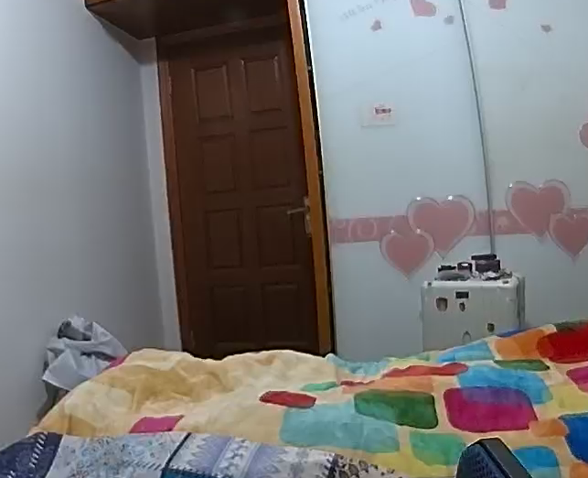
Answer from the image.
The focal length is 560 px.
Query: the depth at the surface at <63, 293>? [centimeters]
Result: 215.0 cm.
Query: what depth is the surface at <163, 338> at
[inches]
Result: 120.5 in.
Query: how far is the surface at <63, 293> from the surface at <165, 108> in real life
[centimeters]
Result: 134.6 cm.
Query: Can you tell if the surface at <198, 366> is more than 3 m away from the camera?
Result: No.
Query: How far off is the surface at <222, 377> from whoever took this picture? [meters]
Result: 1.105 m.
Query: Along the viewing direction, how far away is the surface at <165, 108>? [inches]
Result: 121.0 in.
